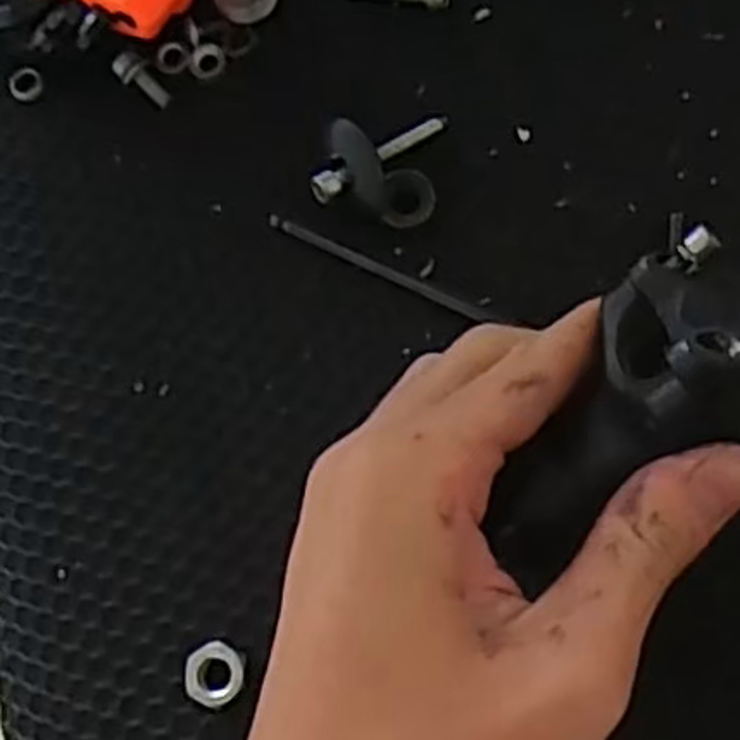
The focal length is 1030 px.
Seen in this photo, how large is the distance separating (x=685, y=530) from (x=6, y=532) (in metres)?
0.208

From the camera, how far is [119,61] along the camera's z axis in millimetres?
337

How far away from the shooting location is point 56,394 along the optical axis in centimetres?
32.0

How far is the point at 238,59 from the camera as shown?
337mm

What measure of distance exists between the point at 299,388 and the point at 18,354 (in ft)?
0.295

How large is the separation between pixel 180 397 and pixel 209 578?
5.5cm

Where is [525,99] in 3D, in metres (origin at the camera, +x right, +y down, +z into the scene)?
(0.048, -0.084, 0.320)

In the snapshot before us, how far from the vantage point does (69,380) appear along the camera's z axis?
32.0 cm

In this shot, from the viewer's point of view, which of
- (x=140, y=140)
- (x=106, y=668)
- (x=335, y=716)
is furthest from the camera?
(x=140, y=140)

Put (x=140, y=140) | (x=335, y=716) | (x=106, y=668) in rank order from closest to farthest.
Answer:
(x=335, y=716) → (x=106, y=668) → (x=140, y=140)

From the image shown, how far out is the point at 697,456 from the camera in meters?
0.207

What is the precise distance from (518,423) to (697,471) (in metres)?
0.038

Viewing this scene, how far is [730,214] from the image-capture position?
30.0cm

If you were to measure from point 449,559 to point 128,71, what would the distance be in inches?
8.38

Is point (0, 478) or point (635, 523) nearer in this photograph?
point (635, 523)

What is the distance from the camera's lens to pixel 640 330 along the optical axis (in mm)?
219

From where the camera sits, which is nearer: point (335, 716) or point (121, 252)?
point (335, 716)

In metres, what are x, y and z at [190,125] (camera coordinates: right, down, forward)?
(-0.057, -0.078, 0.334)

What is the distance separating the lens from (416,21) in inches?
13.05

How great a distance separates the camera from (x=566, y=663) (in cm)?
19.1

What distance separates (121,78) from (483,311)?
0.455ft

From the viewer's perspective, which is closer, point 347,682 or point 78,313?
point 347,682

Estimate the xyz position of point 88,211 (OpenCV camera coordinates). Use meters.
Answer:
(-0.088, -0.050, 0.331)
